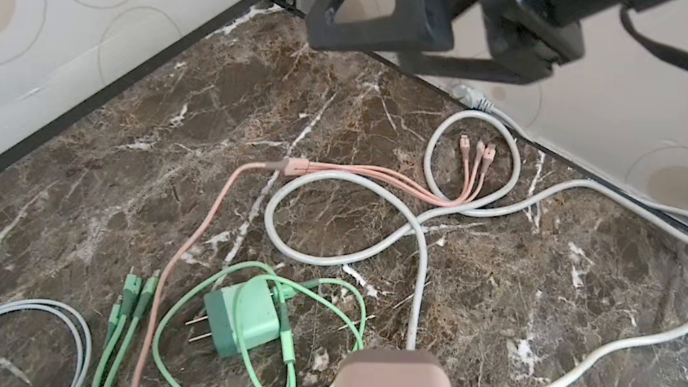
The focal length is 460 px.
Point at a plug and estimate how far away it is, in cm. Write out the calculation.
Position in the image: (249, 295)
Endpoints: (208, 327), (277, 309)
Size in the image = √((277 - 208)² + (327 - 309)²) = 71 px
Real size ≈ 4.7 cm
Distance = focal length · real size / size in the image = 460 · 4.7 / 71 = 30.5 cm
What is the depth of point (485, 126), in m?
0.489
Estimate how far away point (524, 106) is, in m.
0.535
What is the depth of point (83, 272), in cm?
34.7
